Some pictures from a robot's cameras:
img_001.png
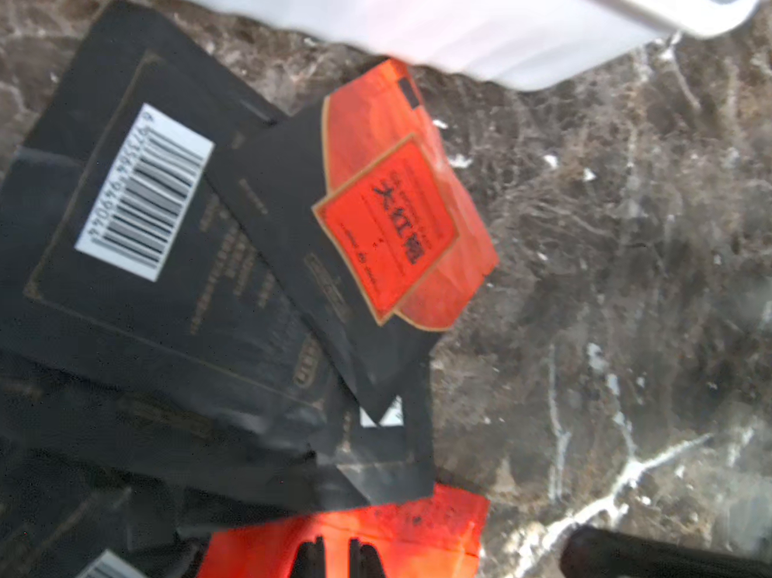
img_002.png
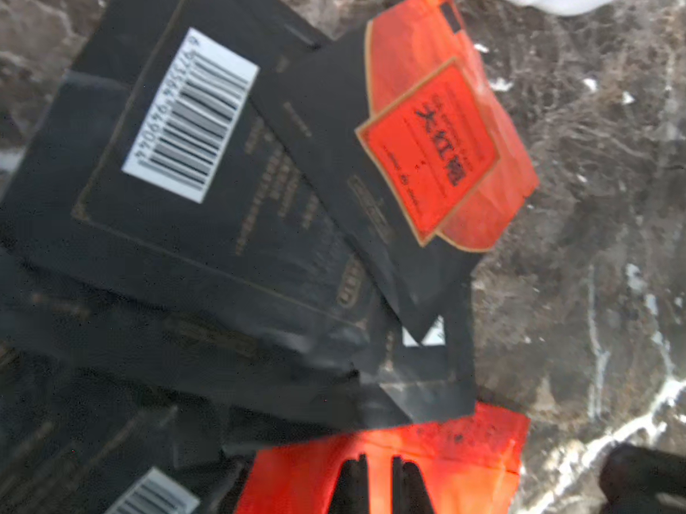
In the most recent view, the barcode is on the left.
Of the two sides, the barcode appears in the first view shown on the left.
